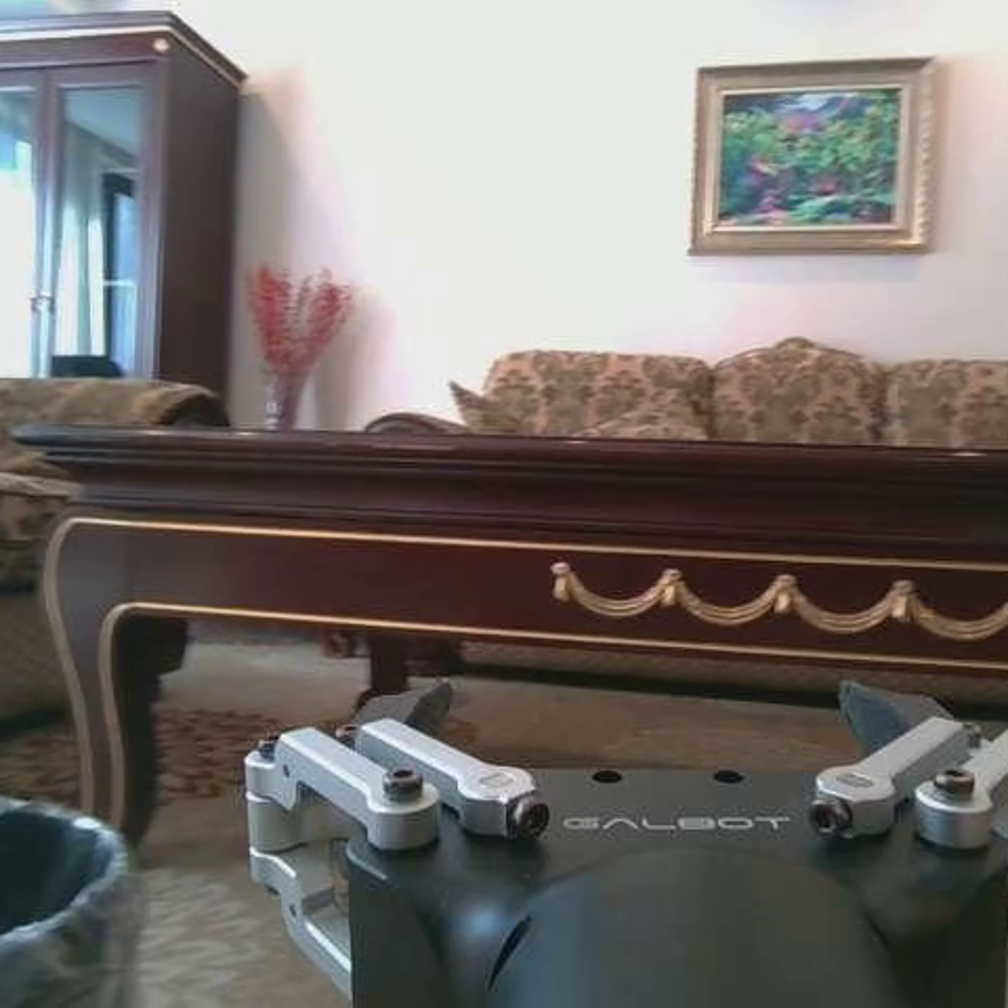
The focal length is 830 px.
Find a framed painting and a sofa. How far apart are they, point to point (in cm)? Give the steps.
Framed painting: at (811, 156), depth ≈ 281.8 cm
Sofa: at (828, 397), depth ≈ 252.5 cm
Gap in the image plane ≈ 87.2 cm
Depth gap = 281.8 - 252.5 = 29.3 cm
Straight-line distance = √(gap in the image plane² + depth gap²) = √(87.2² + 29.3²) = 92.0 cm
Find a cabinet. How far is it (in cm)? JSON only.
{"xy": [82, 200], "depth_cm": 293.9}
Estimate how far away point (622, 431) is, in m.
2.448
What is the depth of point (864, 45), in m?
2.794
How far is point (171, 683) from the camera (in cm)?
184.8
